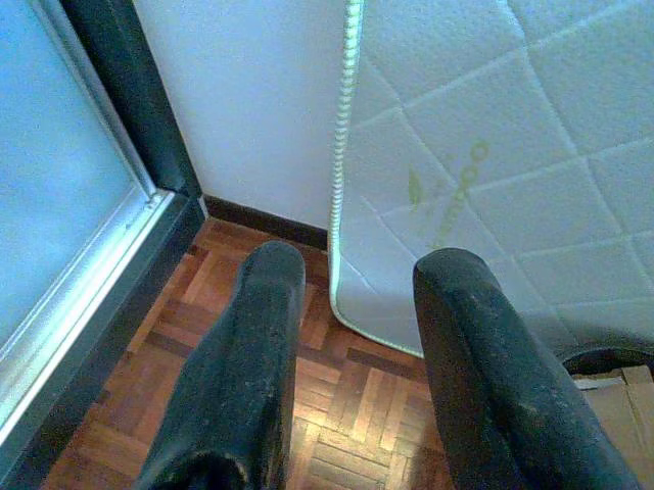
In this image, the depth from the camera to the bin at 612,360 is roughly 19 in.
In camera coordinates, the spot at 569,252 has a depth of 15 in.
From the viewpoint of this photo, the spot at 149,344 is 30 in away.
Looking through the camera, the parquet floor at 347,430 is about 27 in away.
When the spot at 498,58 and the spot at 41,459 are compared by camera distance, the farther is the spot at 41,459.
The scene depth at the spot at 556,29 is 10 in.
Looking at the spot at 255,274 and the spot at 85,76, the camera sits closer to the spot at 255,274.
